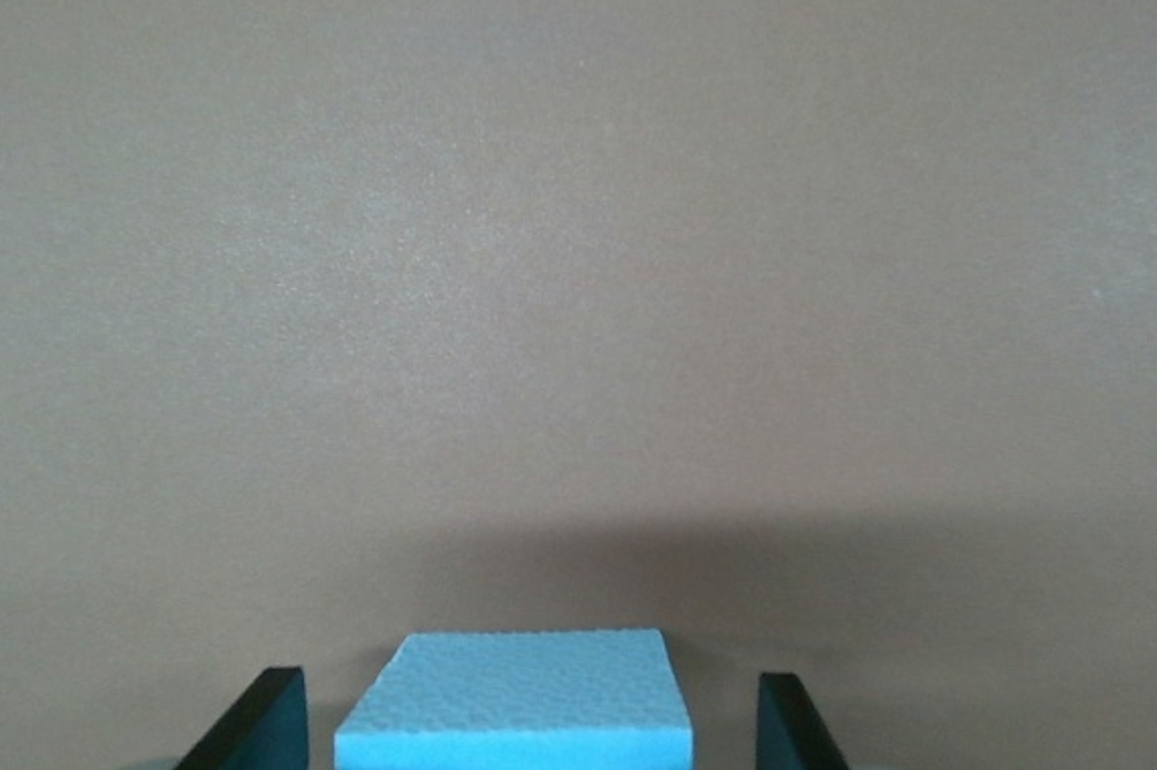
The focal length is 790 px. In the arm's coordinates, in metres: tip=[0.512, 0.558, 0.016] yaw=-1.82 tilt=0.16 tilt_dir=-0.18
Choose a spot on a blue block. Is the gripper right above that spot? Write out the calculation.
Blue block: pixel (513, 764)
Going straight down, the gripper lands at: (539, 689)
Offset right in the picture ≈ -0.002 m
Offset up in the picture ≈ 0.003 m
Picture right, in the arm's axes = (cos(yaw), sin(yaw)) = (cos(-1.82), sin(-1.82)) = (-0.247, -0.969)
Picture up, in the arm's axes = (-sin(yaw), cos(yaw)) = (0.969, -0.247)
Move = offset right · picture right + offset up · picture up = -0.002 · (-0.247, -0.969) + 0.003 · (0.969, -0.247) = (0.003, 0.001) m
New position = tip + move = (0.512, 0.558) + (0.003, 0.001) = (0.515, 0.559) m
Distance to move = √(0.003² + 0.001²) = 0.003 m
Lined up (within 0.02 m)? 0.003 < 0.02, so yes
